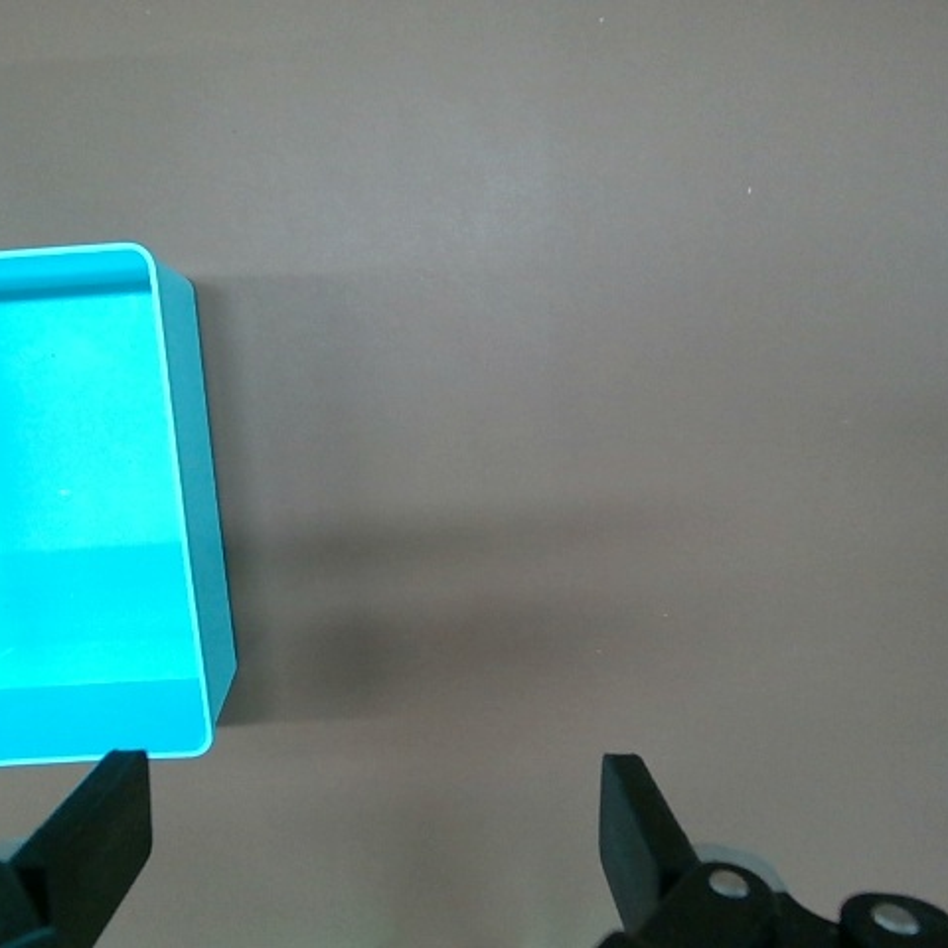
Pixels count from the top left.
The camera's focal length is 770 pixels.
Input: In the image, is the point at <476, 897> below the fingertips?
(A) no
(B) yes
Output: (B) yes
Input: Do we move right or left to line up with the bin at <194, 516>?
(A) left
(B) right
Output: (A) left
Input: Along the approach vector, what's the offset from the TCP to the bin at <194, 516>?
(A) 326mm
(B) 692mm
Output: (A) 326mm
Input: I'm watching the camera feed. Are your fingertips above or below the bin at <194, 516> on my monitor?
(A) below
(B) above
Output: (A) below
